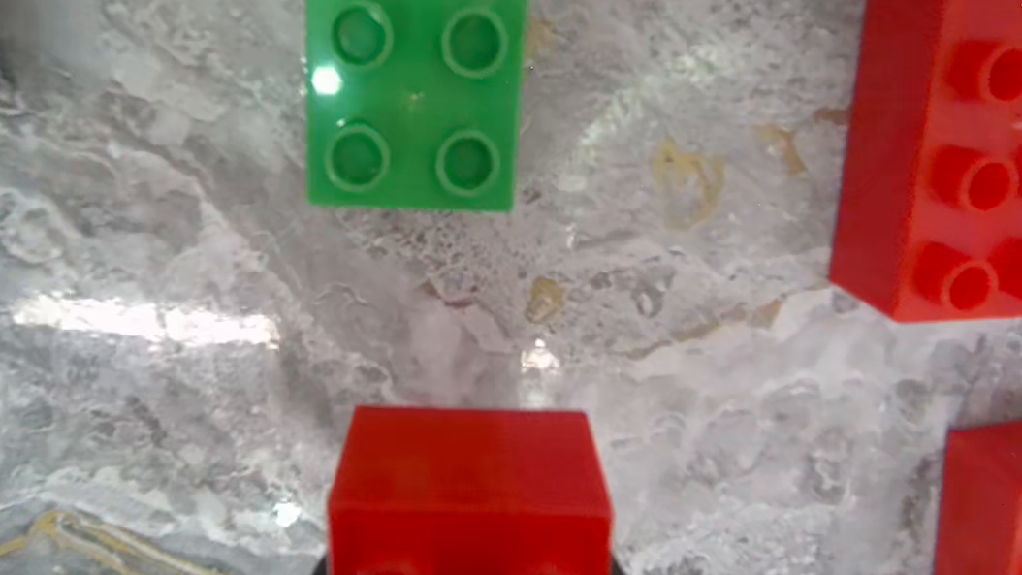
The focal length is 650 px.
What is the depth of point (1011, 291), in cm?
11.3
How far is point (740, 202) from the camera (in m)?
0.12
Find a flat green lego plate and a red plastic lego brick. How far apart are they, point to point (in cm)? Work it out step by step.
Flat green lego plate: pixel (420, 18), depth ≈ 9.2 cm
Red plastic lego brick: pixel (468, 494), depth ≈ 7.3 cm
Gap across the image ≈ 5.5 cm
Depth gap = 9.2 − 7.3 = 1.9 cm
Total distance = √(gap across the image² + depth gap²) = √(5.5² + 1.9²) = 5.8 cm
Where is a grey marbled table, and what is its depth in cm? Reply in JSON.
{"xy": [131, 353], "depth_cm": 12.3}
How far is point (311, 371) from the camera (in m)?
0.13
